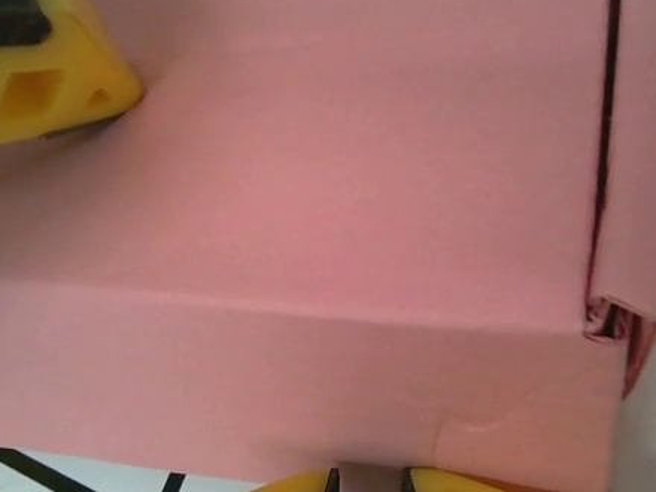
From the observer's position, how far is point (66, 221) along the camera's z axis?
3.73 inches

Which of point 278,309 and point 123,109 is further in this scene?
point 123,109

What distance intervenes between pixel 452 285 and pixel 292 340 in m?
0.023

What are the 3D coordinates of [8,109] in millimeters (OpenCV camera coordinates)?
(-44, -19, 84)

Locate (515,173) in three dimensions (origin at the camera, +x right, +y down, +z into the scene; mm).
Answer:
(24, -9, 74)

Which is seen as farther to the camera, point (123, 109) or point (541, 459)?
point (123, 109)

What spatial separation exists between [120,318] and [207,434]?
0.026 m

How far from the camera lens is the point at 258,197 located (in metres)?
0.085

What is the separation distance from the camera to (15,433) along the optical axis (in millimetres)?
118

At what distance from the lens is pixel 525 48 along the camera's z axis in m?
0.082

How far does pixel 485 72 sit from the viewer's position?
83 mm

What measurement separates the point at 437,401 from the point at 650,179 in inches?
1.48

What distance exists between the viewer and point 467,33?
0.087 metres

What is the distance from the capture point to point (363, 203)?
3.10 inches

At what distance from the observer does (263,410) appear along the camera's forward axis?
0.089 metres

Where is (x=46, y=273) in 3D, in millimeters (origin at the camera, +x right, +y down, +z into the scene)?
(-42, 4, 90)

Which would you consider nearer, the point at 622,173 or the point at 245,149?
the point at 622,173

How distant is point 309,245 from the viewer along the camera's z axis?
0.078 metres

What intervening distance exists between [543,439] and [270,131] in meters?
0.058

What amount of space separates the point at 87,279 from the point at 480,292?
0.056 m
